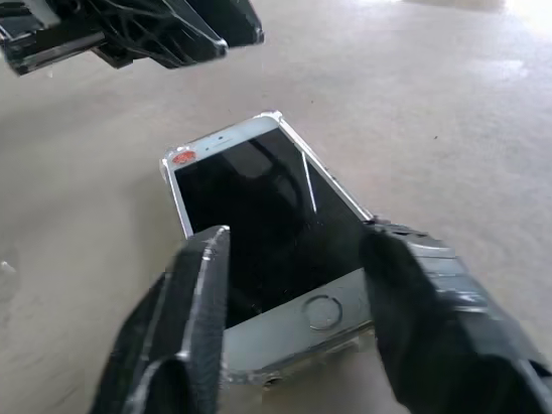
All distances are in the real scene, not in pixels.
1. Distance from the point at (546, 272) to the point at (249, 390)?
Looks like 3.4 inches.
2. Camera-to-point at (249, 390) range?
4.1 inches, roughly.
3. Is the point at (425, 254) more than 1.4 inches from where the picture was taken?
yes
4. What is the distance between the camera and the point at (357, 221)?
It's 4.6 inches away.
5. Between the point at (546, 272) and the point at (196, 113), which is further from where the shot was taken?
Probably the point at (196, 113).
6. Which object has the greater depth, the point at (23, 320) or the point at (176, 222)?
The point at (176, 222), it's more distant.
